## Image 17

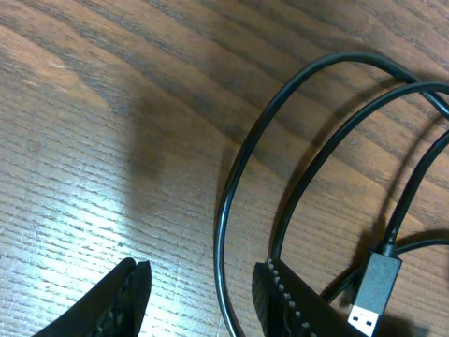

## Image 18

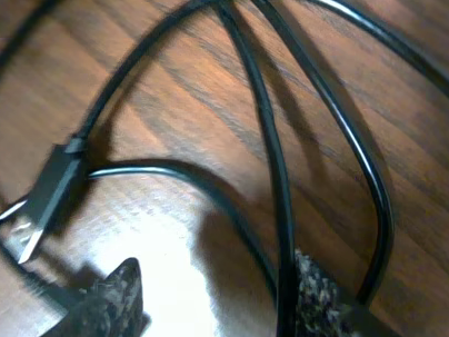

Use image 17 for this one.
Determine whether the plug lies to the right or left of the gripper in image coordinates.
right
